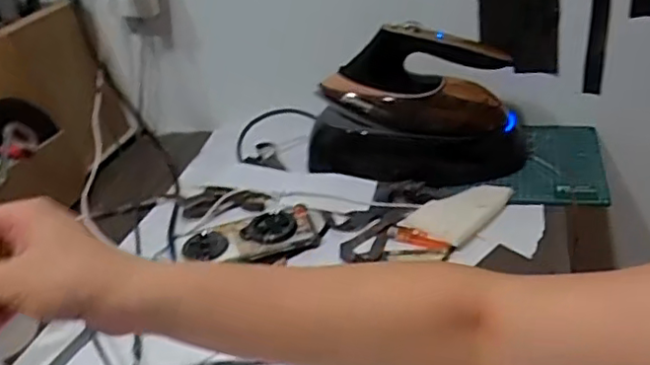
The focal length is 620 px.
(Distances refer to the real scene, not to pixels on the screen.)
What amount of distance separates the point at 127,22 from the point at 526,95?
2.026 feet

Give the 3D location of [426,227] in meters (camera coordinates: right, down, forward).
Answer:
(0.123, 0.054, 0.729)

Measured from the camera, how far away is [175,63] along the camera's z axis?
1.055 meters

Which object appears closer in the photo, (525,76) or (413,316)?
(413,316)

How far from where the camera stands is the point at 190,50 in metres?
1.044

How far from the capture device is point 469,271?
0.404 m

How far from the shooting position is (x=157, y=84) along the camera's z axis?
107.6cm

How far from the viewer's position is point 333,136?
33.11 inches

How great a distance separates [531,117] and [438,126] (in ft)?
0.662

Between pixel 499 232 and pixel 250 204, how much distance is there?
13.54 inches

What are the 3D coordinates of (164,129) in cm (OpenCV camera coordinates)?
(-27.2, -9.1, 112.6)

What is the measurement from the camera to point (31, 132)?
3.000ft

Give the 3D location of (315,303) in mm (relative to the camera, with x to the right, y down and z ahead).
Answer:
(-5, 76, 395)

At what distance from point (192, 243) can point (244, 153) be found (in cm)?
22.4

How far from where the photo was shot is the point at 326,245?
76.4 cm

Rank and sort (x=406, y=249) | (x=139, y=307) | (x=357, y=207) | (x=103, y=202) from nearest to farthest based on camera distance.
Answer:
(x=139, y=307)
(x=406, y=249)
(x=357, y=207)
(x=103, y=202)

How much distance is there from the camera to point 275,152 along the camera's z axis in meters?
1.003

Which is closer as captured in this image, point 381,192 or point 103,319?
point 103,319

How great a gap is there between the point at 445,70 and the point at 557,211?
24.2cm

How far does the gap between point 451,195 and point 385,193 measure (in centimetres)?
8.7

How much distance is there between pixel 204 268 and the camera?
40.0 cm

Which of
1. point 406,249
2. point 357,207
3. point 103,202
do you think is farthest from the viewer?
point 103,202

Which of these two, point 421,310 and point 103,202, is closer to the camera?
point 421,310
